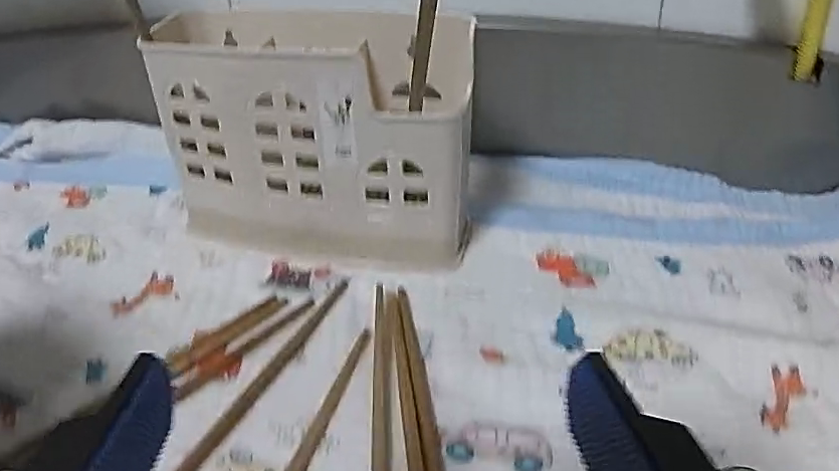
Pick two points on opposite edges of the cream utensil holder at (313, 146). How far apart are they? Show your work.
Physical span ≈ 15.2 cm
Opposite edges: (299, 254), (308, 12)
Span in pixels = √((308 - 299)² + (254 - 12)²) = 242 px
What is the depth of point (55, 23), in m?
0.510
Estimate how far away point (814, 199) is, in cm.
40.5
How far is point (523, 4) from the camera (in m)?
0.423
